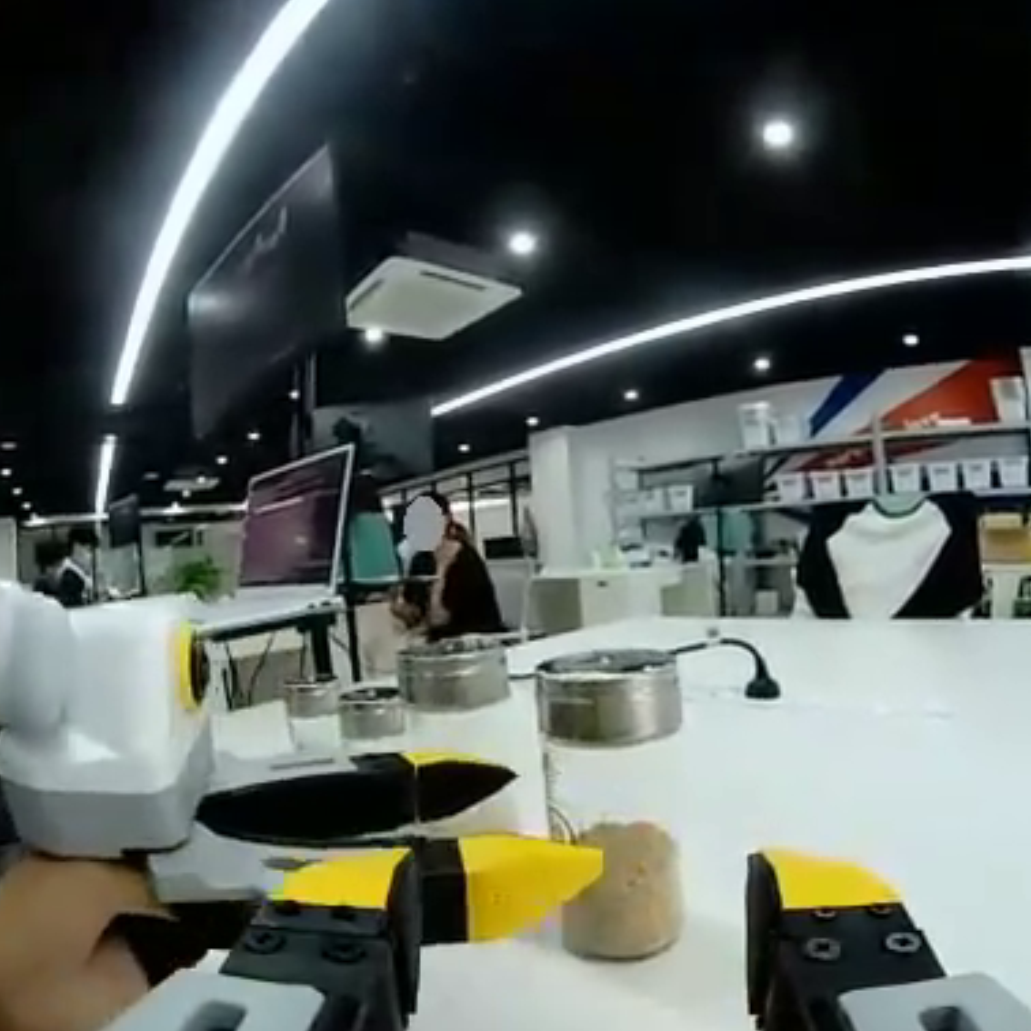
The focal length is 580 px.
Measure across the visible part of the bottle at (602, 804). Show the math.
Real size ≈ 4.7 cm
Edges: (550, 805), (676, 803)
Size in the image = √((676 − 550)² + (805 − 803)²) = 126 px
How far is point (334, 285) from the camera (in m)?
0.662
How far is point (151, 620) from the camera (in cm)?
12.2
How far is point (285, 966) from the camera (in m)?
0.061
